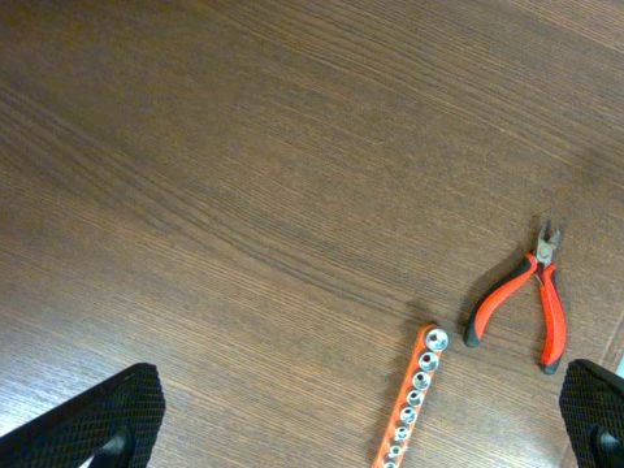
[request] how far sideways is the pliers from the tool tip
[reply] Right: 5.1 in.
[request] how far forward must the claw go to be level with the pliers
[reply] 8.0 in.
